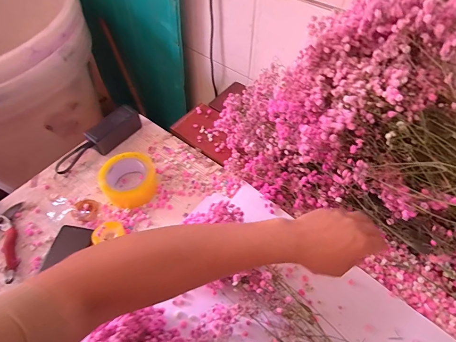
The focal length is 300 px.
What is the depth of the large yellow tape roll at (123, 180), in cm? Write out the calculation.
Opposite edges: (97, 180), (158, 180)
True size ≈ 12.9 cm
Apparent size = 158 − 97 = 61 px
Depth = focal length × true size ÷ apparent size = 300 × 12.9 ÷ 61 = 63.4 cm
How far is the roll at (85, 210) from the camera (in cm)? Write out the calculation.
Opposite edges: (71, 212), (98, 212)
True size ≈ 5.6 cm
Apparent size = 98 − 71 = 27 px
Depth = focal length × true size ÷ apparent size = 300 × 5.6 ÷ 27 = 62.2 cm
